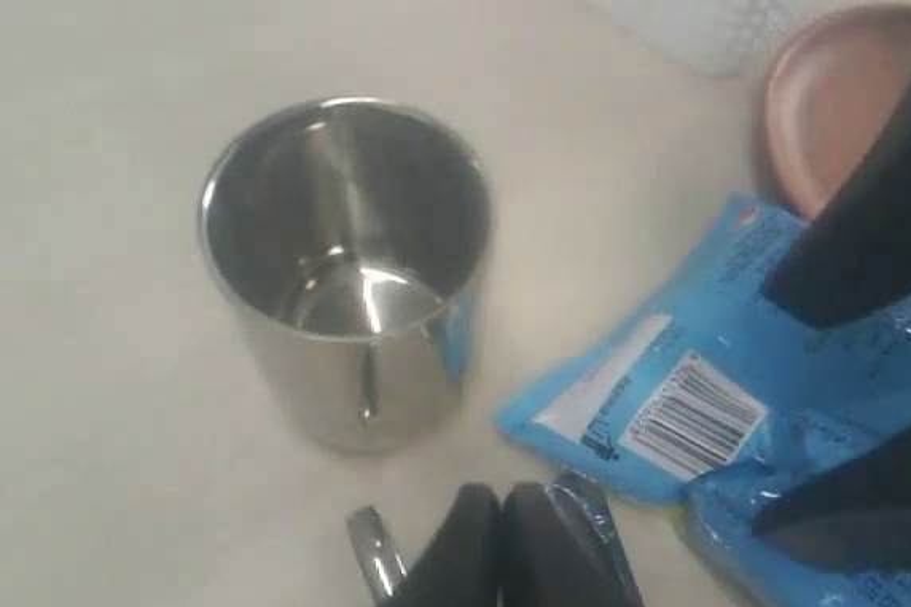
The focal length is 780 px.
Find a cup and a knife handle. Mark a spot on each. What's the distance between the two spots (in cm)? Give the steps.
Cup: at (351, 271), depth ≈ 23.7 cm
Knife handle: at (370, 550), depth ≈ 21.8 cm
Gap in the image plane ≈ 8.0 cm
Depth gap = 23.7 - 21.8 = 1.9 cm
Straight-line distance = √(gap in the image plane² + depth gap²) = √(8.0² + 1.9²) = 8.2 cm
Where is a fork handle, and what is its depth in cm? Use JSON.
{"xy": [580, 502], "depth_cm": 22.8}
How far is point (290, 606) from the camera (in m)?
0.21
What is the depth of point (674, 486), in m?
0.22
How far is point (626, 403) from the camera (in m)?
0.22
